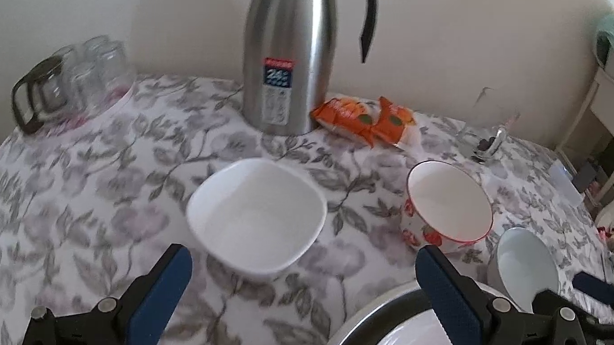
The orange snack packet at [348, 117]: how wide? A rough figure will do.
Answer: 3 in
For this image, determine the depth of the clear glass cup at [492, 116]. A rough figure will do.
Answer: 14 in
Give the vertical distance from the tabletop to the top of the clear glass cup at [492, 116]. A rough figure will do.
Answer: 4 in
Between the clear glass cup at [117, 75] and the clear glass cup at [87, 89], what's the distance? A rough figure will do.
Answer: 3 in
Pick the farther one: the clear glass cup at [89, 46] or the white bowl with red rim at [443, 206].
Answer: the clear glass cup
